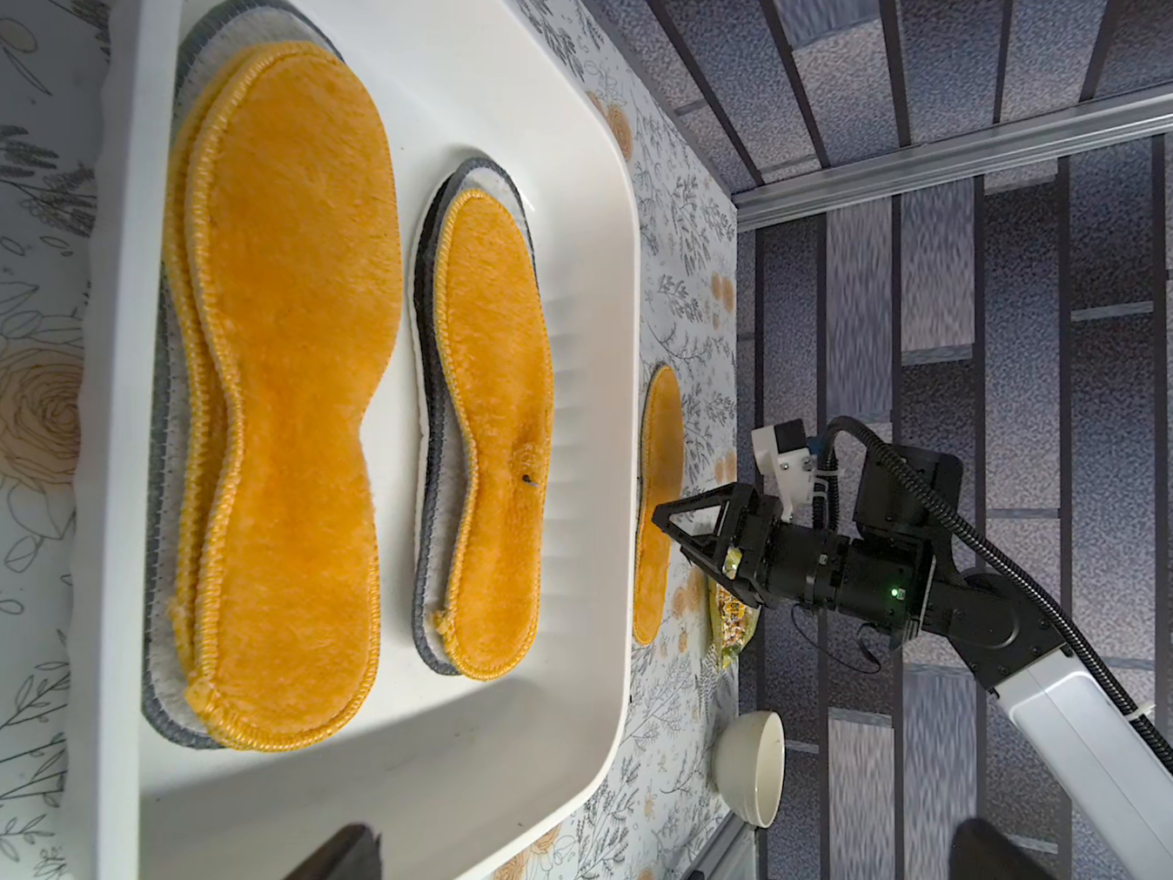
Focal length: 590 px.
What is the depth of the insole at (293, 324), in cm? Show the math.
True span ~ 23.2 cm
Edge pixels: (292, 43), (295, 747)
Span in pixels = sqrt((295 - 292)**2 + (747 - 43)**2) = 704 px
Distance from the camera = focal length * true span / span in pixels = 590 * 23.2 / 704 = 19.4 cm
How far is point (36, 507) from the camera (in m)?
0.175
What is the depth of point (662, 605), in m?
0.541
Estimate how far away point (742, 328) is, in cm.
81.2
